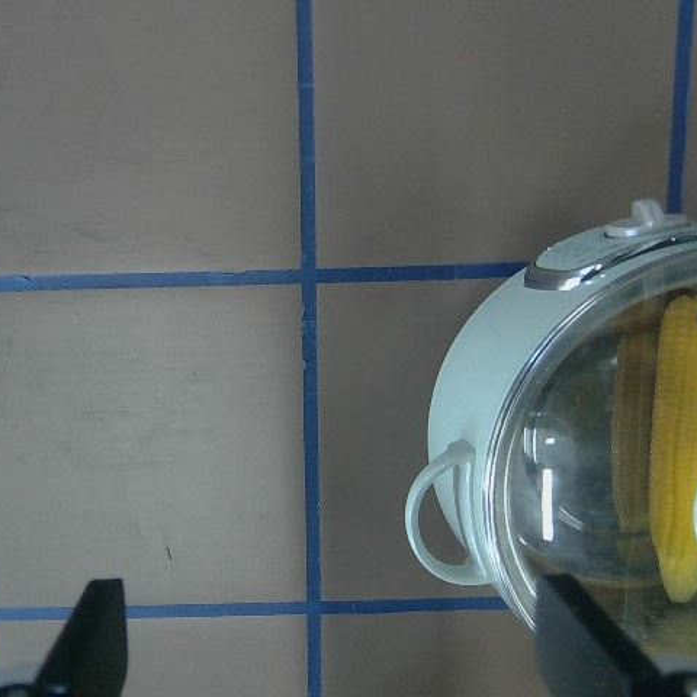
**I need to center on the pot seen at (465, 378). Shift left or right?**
Right, I think.

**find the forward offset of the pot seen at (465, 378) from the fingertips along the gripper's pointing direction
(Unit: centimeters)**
Roughly 23.4 cm ahead of the tips.

